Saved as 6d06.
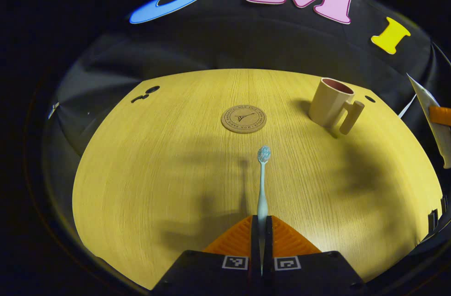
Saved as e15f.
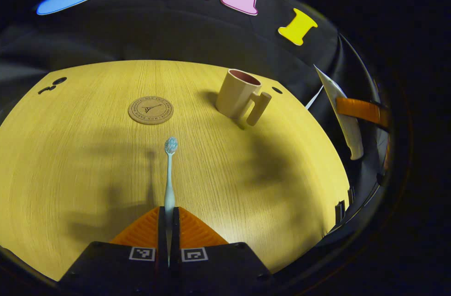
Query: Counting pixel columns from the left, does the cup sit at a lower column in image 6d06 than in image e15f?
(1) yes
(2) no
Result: (2)
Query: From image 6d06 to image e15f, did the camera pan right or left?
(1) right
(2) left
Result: (1)
